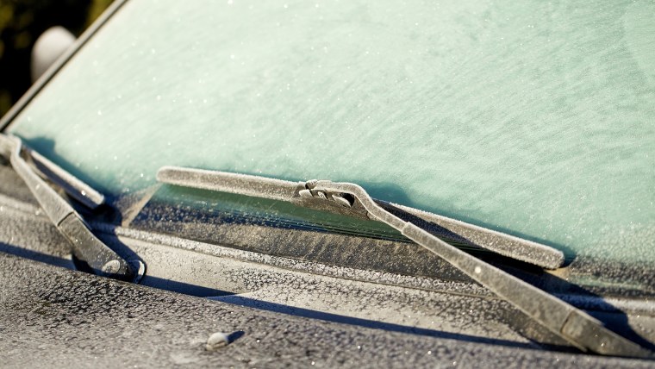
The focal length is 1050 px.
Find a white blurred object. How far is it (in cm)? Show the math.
Position in the image: (49, 49)
Edges: (32, 81), (65, 28)
Apparent span = sqrt((65 - 32)**2 + (81 - 28)**2) = 62 px
Actual span ~ 14.0 cm
Distance from the camera = focal length * actual span / apparent span = 1050 * 14.0 / 62 = 237.1 cm
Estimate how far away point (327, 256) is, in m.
1.456
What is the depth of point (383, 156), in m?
1.531
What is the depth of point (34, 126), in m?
1.865
